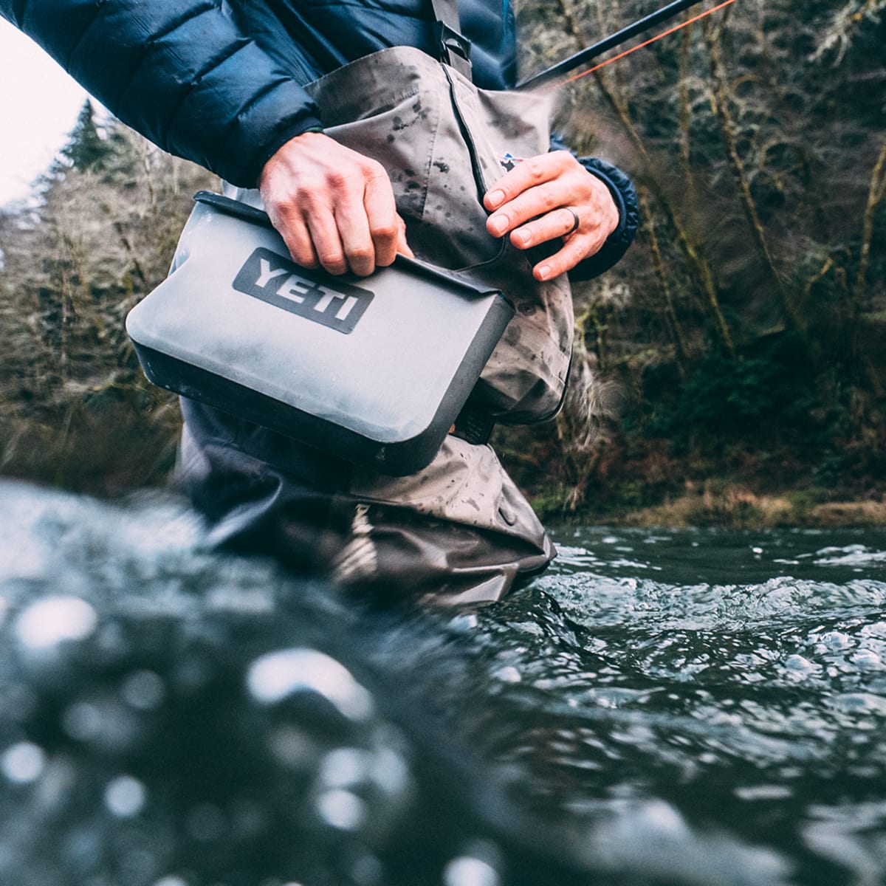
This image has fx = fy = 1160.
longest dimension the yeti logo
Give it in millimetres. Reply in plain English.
From one end to the other, the yeti logo is roughly 93 mm.
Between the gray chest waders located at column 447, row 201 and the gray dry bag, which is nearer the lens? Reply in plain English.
Looking at the gray dry bag and the gray chest waders located at column 447, row 201, the camera sits closer to the gray dry bag.
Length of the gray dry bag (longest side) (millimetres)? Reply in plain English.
The physical length of the gray dry bag comes to roughly 235 mm.
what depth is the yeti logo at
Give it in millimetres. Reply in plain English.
The distance from the camera to the yeti logo is 825 mm.
